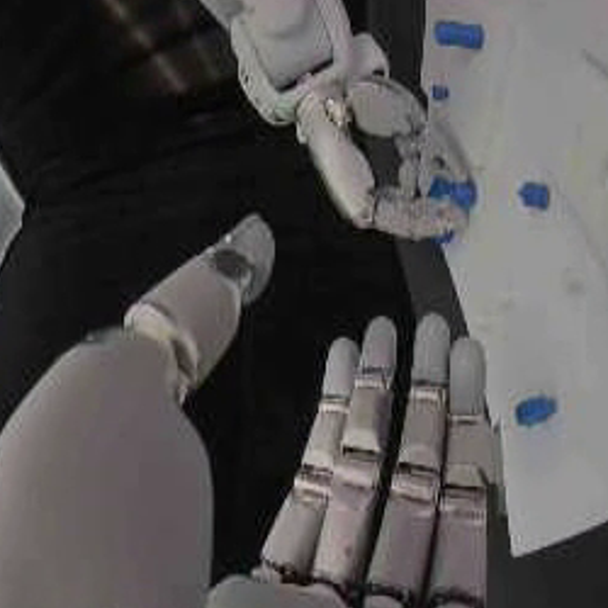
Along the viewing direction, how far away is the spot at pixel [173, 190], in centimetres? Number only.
128.1
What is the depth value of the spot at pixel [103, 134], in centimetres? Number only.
136.8
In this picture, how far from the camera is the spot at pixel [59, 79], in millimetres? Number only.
1108
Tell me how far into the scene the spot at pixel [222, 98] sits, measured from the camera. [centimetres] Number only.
136.2
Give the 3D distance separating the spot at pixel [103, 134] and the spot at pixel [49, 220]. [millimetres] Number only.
435
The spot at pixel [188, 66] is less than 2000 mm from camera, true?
Yes
